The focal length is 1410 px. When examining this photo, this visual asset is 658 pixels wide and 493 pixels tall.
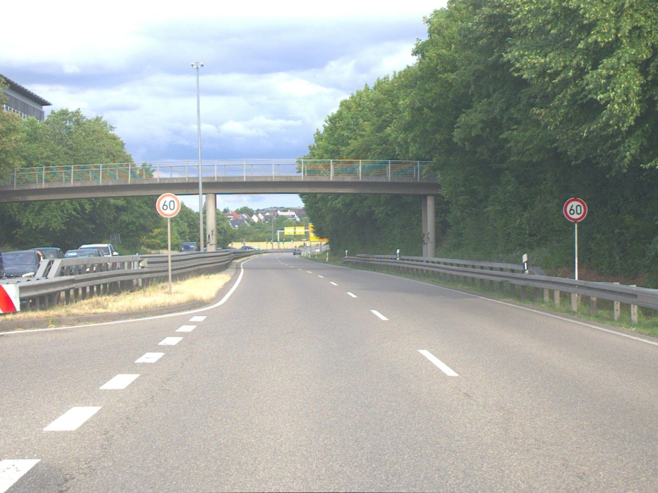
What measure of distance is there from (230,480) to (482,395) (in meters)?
5.43

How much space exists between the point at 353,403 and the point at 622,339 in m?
9.58

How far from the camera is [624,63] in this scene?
26365 mm

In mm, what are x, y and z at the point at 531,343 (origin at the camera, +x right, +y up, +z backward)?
(3014, -1443, -21054)

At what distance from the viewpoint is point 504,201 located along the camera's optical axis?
6678 cm

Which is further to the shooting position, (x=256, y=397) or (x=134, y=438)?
(x=256, y=397)

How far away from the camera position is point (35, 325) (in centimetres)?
2321

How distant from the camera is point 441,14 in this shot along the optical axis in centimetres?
7058

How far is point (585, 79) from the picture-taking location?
28461 mm

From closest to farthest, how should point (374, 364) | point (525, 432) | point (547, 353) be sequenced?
point (525, 432)
point (374, 364)
point (547, 353)

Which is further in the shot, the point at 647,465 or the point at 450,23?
the point at 450,23

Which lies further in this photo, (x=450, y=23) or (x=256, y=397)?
(x=450, y=23)

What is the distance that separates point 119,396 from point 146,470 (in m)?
4.27

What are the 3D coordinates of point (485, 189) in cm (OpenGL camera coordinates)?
(863, 313, -7772)

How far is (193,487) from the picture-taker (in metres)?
8.61

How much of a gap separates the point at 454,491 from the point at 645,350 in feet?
39.0

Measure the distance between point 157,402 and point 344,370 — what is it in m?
3.64

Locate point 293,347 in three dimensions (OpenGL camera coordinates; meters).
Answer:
(-0.50, -1.41, -19.80)

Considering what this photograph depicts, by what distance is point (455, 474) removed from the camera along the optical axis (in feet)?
30.3

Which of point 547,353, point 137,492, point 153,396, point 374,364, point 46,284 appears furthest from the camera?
point 46,284

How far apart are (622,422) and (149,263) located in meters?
38.3

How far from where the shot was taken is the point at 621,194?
144 feet

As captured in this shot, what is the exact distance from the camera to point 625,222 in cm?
4350
